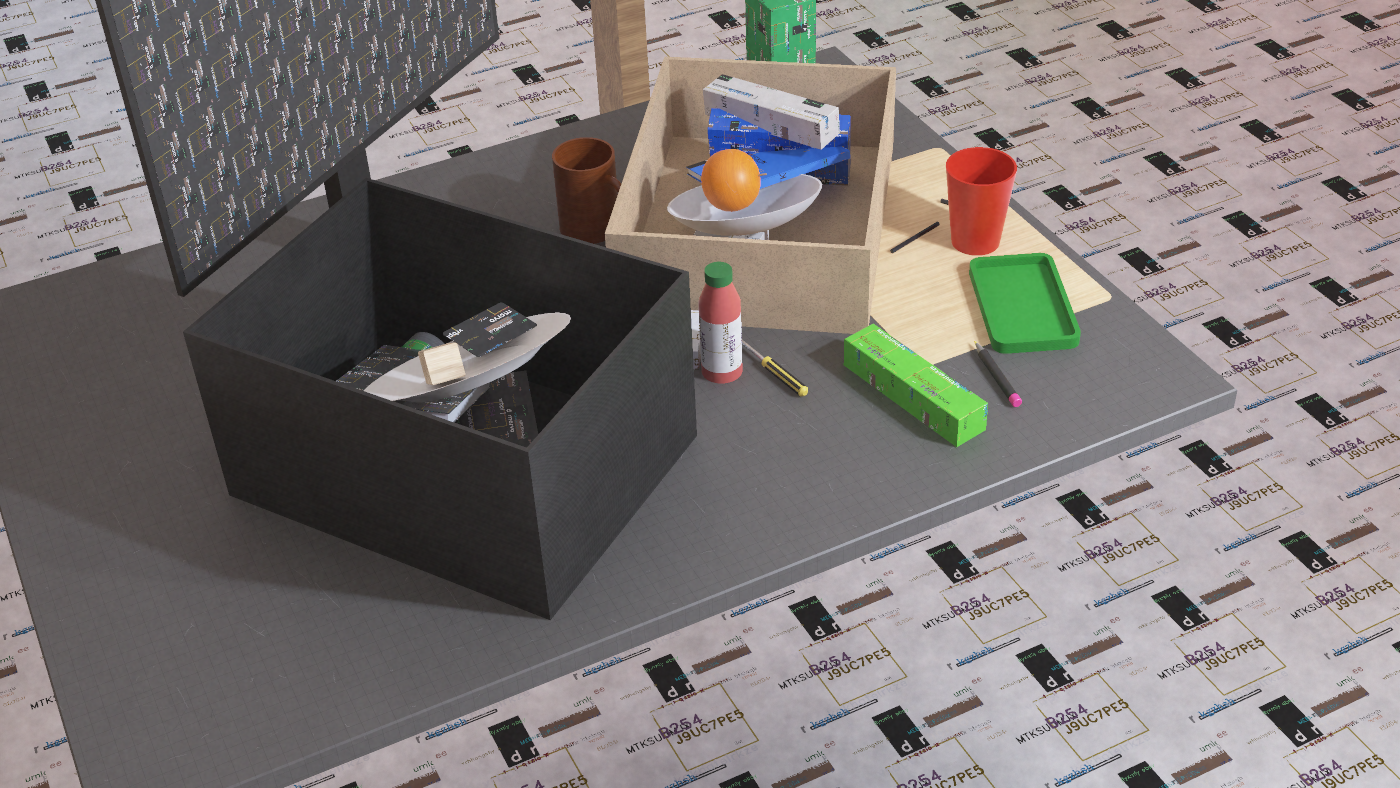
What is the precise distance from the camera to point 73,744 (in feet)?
5.38

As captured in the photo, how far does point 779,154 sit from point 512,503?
762mm

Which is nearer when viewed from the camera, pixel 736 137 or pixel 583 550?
pixel 583 550

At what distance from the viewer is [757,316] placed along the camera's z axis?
206.4cm

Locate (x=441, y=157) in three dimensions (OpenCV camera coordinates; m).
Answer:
(-0.551, -0.504, 3.808)

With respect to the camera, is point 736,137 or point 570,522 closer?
point 570,522

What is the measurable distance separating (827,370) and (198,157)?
2.352ft

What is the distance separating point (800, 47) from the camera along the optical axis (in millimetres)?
2332

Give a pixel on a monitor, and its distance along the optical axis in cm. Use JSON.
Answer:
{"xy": [271, 102], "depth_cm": 194.7}

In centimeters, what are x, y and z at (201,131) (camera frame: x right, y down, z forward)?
(-51.9, -27.3, 186.0)

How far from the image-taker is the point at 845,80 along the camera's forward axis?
2295 millimetres

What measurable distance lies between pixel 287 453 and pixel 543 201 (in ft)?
2.06

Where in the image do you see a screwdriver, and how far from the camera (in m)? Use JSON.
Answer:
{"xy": [780, 372], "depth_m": 1.991}

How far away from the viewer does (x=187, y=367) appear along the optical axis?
6.745ft

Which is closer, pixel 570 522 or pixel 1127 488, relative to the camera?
pixel 570 522

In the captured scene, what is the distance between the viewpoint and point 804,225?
2.22m

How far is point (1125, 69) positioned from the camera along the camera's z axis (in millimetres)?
3984

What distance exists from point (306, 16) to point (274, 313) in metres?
0.34

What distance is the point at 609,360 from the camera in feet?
5.54
